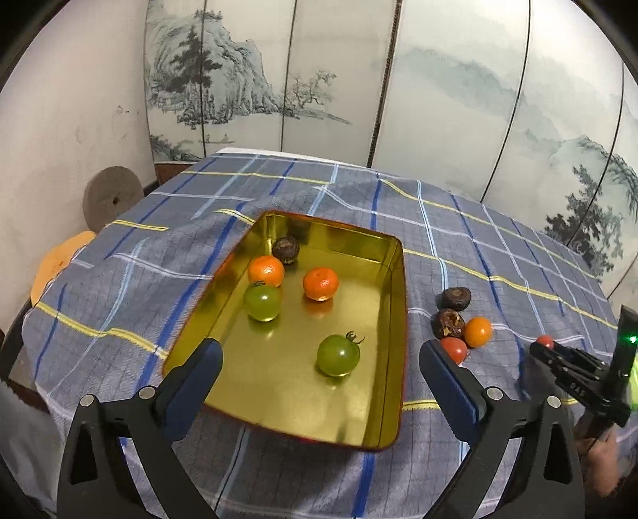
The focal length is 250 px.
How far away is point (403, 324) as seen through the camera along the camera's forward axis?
0.203 metres

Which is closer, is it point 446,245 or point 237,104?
point 446,245

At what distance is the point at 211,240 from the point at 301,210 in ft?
0.477

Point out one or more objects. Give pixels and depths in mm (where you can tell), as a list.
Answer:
- dark fruit (286, 248): 288 mm
- red toffee tin (395, 304): 245 mm
- orange stool (60, 260)
- grey stone disc (112, 198)
- painted folding screen (399, 80): 622 mm

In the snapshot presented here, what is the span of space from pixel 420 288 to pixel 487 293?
12.0 centimetres

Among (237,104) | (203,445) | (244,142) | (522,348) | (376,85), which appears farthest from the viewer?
(244,142)

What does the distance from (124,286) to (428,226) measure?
0.487 metres

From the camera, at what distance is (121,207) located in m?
1.112

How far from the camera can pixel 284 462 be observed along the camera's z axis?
0.470 ft

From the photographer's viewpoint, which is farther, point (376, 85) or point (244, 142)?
point (244, 142)

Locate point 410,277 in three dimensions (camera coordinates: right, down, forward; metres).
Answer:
(0.120, 0.009, 0.310)

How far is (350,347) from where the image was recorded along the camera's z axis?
0.637ft

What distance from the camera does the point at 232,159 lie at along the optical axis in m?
0.545

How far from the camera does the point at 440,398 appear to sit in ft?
0.265

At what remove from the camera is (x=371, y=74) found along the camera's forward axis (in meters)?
0.655

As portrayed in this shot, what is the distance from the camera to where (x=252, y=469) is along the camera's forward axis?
5.22 inches

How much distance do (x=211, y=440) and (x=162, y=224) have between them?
13.07 inches

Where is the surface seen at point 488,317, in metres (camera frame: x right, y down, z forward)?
(0.224, 0.063, 0.266)
